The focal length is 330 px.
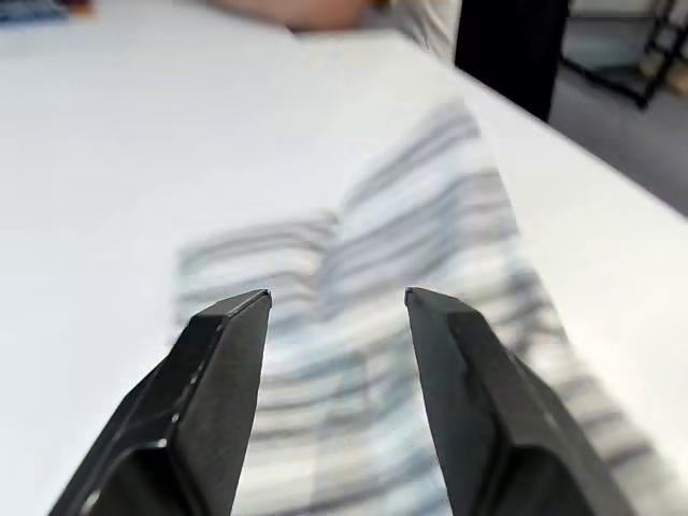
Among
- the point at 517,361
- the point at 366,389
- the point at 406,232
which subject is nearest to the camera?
the point at 517,361

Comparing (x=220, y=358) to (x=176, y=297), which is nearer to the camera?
(x=220, y=358)

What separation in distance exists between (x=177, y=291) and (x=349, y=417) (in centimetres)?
10.9

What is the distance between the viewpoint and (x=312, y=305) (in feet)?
0.56

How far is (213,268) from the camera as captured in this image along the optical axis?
0.18 metres

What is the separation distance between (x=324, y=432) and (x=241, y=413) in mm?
67

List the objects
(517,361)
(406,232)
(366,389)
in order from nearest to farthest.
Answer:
(517,361) < (366,389) < (406,232)

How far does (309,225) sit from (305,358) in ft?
0.30

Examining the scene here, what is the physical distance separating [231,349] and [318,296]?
107 millimetres

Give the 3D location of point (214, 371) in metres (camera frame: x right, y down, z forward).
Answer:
(-0.024, 0.018, 0.063)

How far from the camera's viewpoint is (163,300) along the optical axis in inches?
6.64

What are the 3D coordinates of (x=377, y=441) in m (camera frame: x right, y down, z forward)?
(0.014, 0.066, 0.131)

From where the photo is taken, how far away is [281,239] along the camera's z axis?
20.1 cm

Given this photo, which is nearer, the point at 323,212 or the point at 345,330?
the point at 345,330

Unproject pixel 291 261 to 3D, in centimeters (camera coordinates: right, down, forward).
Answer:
(-3.0, -0.9, 19.1)

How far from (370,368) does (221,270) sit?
0.10 m

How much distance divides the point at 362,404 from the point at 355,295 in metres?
0.06

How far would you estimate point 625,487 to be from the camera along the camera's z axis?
0.12m

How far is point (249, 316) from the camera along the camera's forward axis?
0.274ft

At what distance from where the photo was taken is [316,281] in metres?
0.18

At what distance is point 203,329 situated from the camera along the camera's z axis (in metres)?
0.07

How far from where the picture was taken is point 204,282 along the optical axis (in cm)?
17.8

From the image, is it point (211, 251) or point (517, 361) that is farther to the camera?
point (211, 251)
